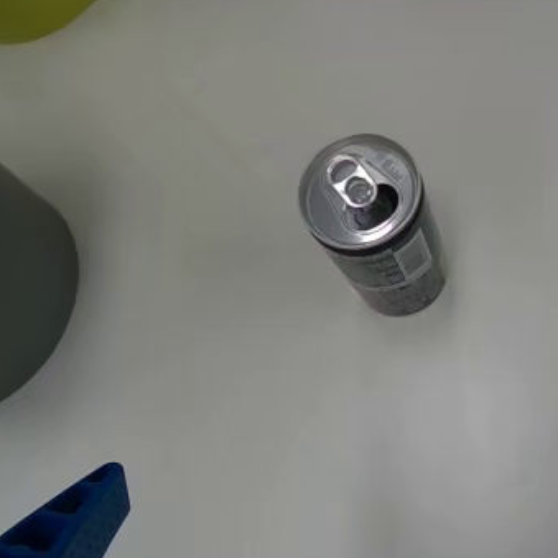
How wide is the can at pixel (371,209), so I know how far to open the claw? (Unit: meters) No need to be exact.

0.05 m wide.

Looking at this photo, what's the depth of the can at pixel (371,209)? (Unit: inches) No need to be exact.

That's 10 in.

